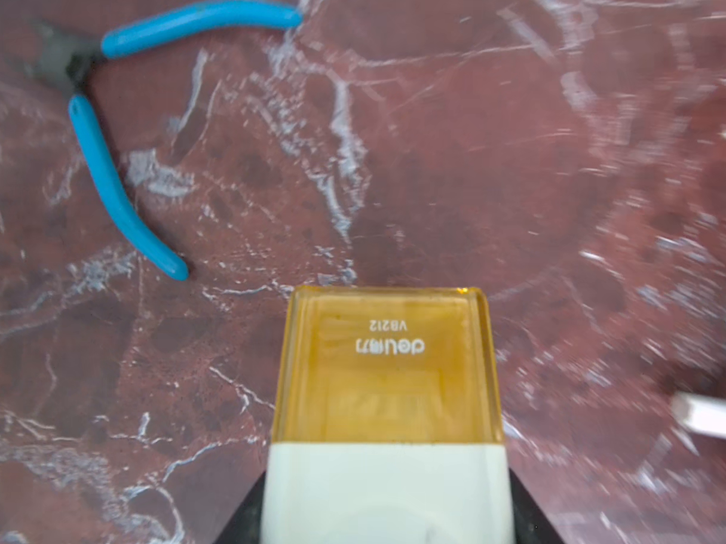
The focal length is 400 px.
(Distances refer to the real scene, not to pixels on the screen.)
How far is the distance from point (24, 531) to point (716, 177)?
0.32 metres

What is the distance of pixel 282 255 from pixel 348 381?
4.01 inches

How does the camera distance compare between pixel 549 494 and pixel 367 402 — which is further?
pixel 549 494

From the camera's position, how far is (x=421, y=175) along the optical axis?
17.4cm

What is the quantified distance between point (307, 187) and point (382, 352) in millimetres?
108

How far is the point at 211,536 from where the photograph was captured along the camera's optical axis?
17.1 centimetres

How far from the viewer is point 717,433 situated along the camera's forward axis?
0.477 feet

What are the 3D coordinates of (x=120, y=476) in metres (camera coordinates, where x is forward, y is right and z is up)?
(0.175, -0.099, -0.078)

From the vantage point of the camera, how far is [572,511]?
16.2 centimetres

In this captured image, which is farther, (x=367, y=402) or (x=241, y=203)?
(x=241, y=203)

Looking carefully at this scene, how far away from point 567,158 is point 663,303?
70 millimetres

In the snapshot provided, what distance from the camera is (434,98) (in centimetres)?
17.6

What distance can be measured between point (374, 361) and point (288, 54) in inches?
5.94

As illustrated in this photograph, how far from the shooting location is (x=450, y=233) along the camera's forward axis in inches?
6.77

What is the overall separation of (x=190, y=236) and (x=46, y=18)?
0.12m

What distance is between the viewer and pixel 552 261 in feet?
0.55

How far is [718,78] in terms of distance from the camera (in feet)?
0.55

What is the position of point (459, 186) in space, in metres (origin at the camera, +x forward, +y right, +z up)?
(0.173, 0.043, 0.035)

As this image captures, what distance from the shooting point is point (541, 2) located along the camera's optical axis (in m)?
0.17

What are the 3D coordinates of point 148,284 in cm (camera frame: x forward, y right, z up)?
(17.9, -9.2, -0.5)
